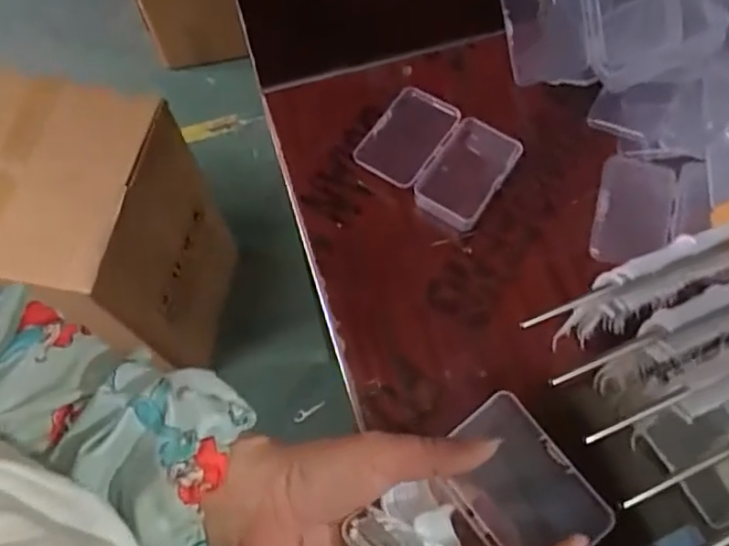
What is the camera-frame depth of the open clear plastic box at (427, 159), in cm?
50.0
